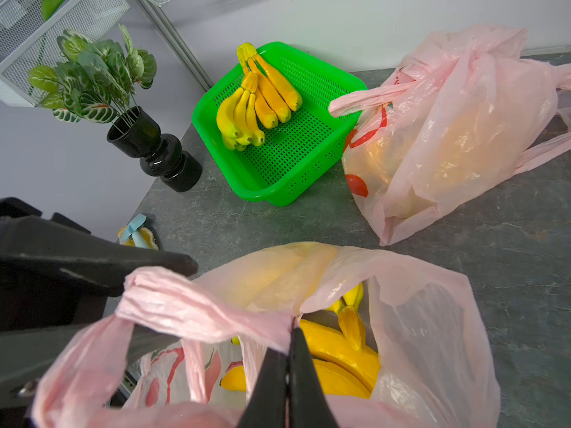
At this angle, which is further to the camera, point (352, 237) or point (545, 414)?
point (352, 237)

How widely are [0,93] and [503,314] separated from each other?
2.632 ft

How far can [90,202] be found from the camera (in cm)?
58.0

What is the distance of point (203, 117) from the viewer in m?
0.549

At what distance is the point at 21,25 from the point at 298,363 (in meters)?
0.721

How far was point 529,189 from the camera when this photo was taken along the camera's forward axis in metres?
0.311

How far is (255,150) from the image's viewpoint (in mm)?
550

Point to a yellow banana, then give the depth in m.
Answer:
(340, 355), 0.273 m

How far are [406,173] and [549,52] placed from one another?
37.4 cm

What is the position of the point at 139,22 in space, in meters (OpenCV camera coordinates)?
(-0.390, -0.476, 0.624)

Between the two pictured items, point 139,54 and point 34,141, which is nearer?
point 139,54

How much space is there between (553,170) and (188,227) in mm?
612

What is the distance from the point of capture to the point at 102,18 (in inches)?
17.21

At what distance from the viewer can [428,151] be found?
250 millimetres

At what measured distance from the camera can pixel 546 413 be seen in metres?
0.232

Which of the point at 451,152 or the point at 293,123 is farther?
the point at 293,123

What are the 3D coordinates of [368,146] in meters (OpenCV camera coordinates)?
(0.112, -0.086, 0.324)

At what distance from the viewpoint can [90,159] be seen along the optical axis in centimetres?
56.9
